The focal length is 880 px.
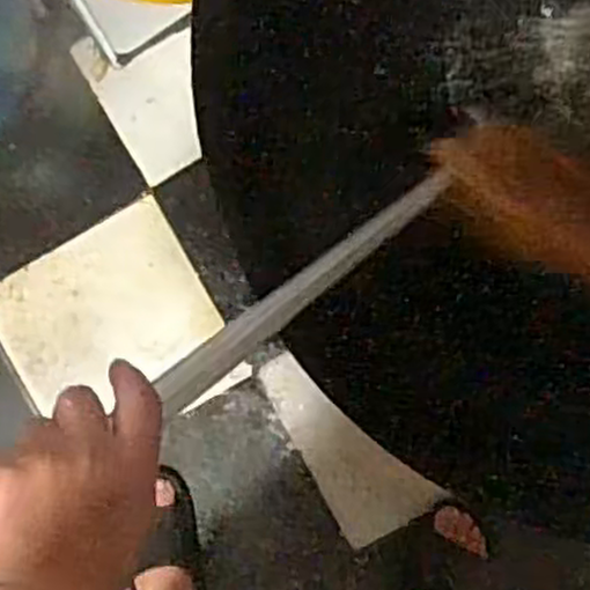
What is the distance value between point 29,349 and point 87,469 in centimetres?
92.2

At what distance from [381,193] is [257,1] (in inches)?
5.69

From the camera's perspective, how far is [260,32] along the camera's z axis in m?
0.528

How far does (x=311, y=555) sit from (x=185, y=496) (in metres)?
0.209

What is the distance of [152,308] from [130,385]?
0.792 metres

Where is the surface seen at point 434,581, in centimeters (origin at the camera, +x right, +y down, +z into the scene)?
(19.7, 40.8, 123.6)

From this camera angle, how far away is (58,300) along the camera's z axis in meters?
1.251

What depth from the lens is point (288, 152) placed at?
1.845 ft

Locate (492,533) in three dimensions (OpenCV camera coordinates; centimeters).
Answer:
(27.1, 33.2, 121.0)

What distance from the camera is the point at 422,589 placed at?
123.4cm

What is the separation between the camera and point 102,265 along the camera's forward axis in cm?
123.0

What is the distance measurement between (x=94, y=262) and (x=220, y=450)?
0.337 metres

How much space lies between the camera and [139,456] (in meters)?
0.412

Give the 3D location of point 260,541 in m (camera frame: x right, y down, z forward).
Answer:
(-0.052, 0.374, 1.300)

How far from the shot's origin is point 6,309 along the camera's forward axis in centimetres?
126.1

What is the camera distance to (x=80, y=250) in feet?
4.049

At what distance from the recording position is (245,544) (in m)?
1.297
